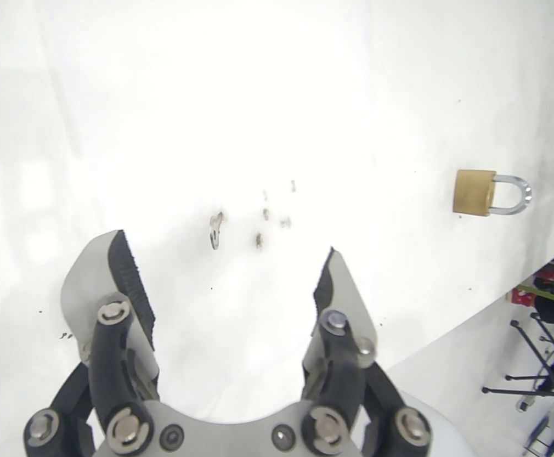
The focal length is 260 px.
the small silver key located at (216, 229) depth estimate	17.1 cm
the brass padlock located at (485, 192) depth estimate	28.2 cm
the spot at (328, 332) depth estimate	8.9 cm
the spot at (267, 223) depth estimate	19.1 cm
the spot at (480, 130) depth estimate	30.8 cm
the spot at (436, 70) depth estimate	25.4 cm
